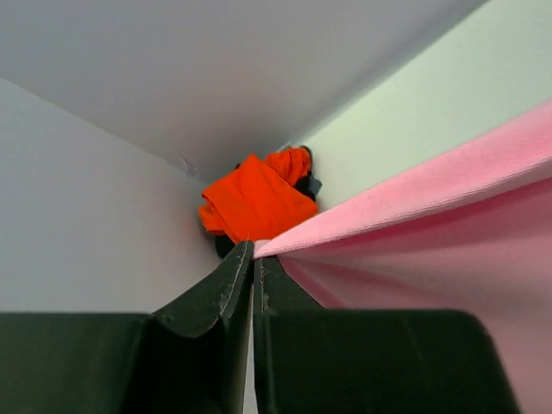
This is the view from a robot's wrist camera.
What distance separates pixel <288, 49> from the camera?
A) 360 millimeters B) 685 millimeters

B) 685 millimeters

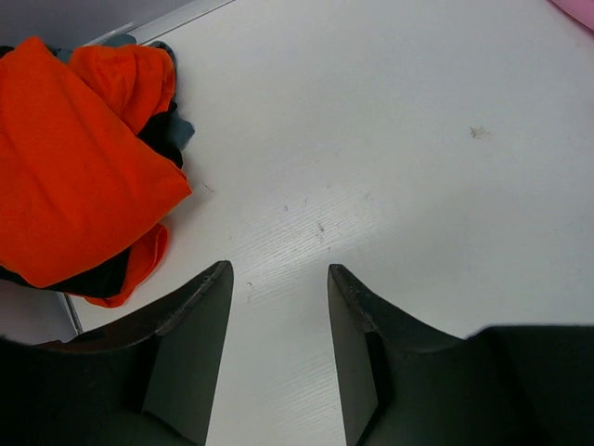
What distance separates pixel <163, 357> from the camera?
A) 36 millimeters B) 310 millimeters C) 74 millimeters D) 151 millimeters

C) 74 millimeters

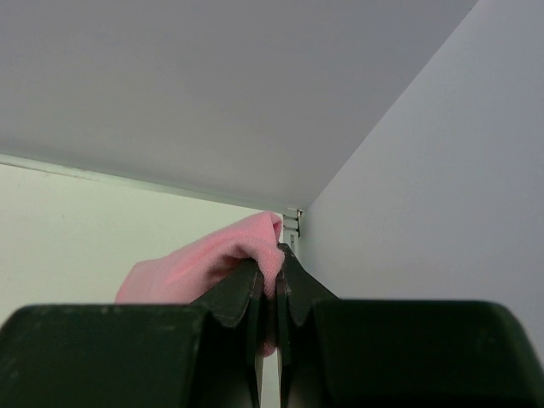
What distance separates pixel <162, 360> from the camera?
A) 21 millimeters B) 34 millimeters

B) 34 millimeters

